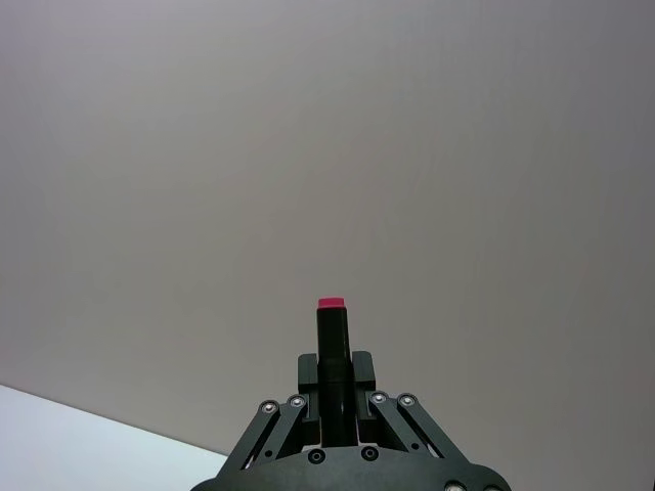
How far is the pen at pixel (330, 343) away from the surface at (340, 270)? Spell it out.
Nine inches

Estimate depth: the pen at pixel (330, 343). Spell it out.
Six inches

In this image, is the surface at (93, 414) over 30 inches away from the camera?
No

